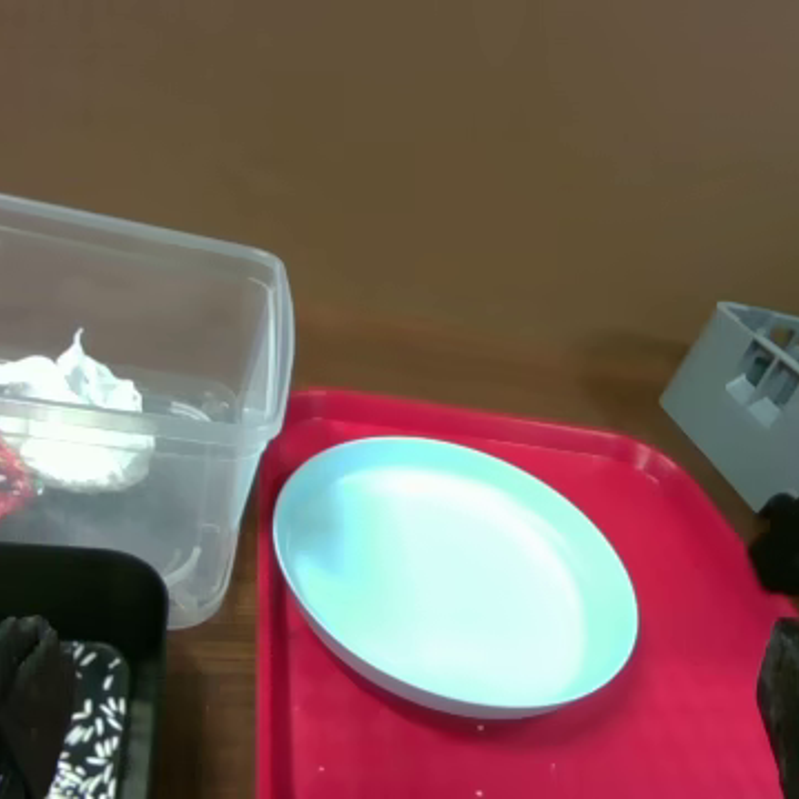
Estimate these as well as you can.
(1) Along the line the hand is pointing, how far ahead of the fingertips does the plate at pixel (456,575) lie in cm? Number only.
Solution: 22.2
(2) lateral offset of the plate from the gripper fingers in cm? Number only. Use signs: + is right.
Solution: 2.0
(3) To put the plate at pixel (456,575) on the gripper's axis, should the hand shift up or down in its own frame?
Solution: down
